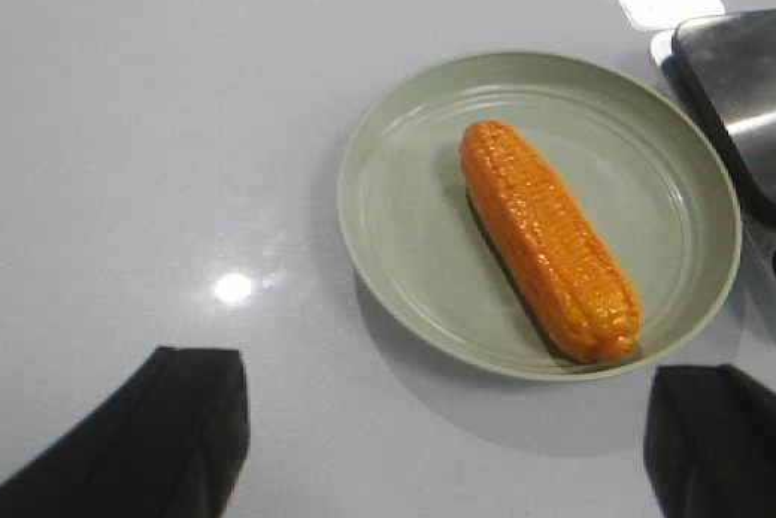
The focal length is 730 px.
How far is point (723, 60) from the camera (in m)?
0.41
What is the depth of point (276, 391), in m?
0.32
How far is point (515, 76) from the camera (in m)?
0.42
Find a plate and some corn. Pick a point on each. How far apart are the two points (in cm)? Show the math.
Plate: pixel (648, 179), depth ≈ 39.5 cm
Corn: pixel (581, 297), depth ≈ 31.0 cm
Offset in the image plane ≈ 7.6 cm
Depth offset = 39.5 - 31.0 = 8.5 cm
Total distance = sqrt(offset in the image plane^2 + depth offset^2) = sqrt(7.6^2 + 8.5^2) = 11.4 cm
